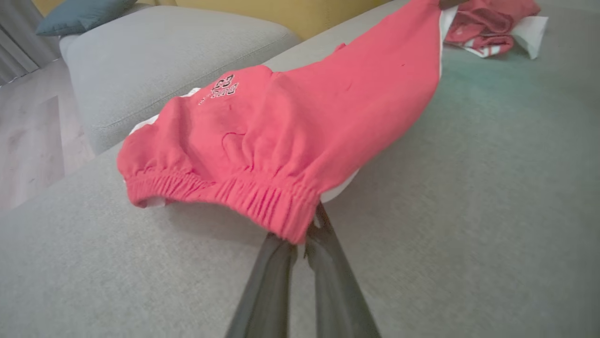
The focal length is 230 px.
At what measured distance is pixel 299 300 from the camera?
14.2 cm

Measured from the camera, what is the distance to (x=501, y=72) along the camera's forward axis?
0.26 meters

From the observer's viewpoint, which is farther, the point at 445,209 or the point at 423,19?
the point at 423,19

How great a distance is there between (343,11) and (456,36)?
39.4 centimetres

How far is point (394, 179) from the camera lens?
18.7 centimetres

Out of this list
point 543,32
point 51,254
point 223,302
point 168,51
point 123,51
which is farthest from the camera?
point 123,51

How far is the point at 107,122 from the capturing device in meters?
0.44

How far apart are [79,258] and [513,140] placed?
396 mm

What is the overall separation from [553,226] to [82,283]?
36.0cm

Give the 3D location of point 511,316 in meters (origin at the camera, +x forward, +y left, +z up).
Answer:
(0.131, -0.128, -0.083)

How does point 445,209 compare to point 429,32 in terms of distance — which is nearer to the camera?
point 445,209

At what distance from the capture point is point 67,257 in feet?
0.62

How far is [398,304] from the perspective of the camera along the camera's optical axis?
0.14 metres

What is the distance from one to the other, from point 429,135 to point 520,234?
0.10 metres

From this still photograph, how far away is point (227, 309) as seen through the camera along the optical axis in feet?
0.48

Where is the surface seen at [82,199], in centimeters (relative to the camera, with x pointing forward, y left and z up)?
(24.0, 23.7, -2.2)

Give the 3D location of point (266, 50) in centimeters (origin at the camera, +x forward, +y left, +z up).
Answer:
(55.8, 8.4, 31.6)

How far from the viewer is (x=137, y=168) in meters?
0.17

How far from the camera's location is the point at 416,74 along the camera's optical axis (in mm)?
193

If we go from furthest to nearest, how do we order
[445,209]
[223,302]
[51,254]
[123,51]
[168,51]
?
[123,51]
[168,51]
[51,254]
[445,209]
[223,302]

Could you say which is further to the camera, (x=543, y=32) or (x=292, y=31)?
(x=292, y=31)

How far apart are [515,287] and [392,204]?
0.09m

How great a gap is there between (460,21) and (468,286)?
1.078ft
